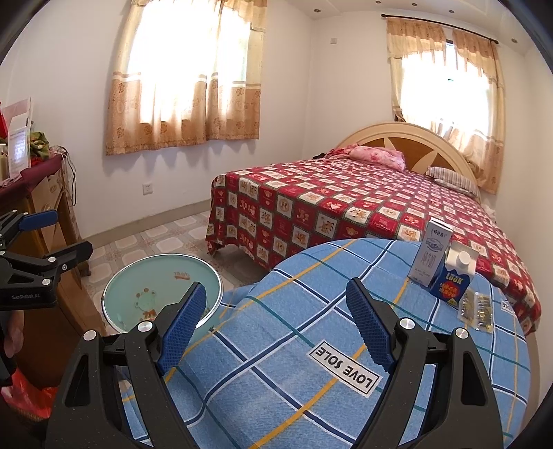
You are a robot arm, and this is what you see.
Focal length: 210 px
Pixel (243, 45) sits 152.1 centimeters from the camera.
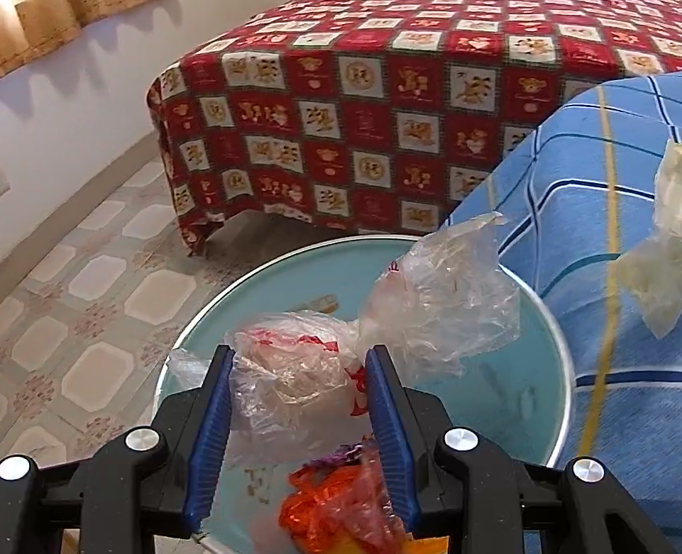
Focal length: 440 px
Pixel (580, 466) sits 6.7 centimeters from the camera.
